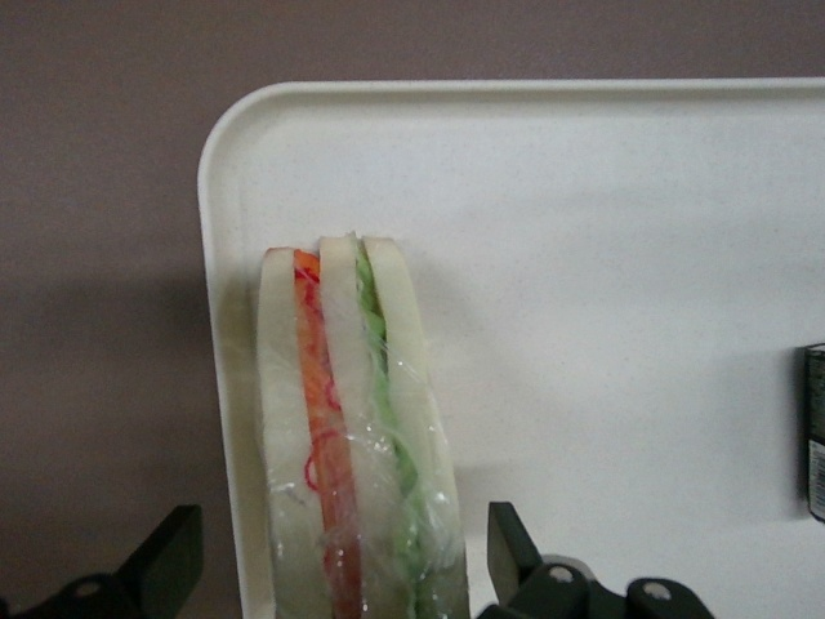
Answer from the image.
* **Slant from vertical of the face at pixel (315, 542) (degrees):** 71
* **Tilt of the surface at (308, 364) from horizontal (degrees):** 50
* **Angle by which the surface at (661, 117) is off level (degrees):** 1
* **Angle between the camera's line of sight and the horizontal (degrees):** 81
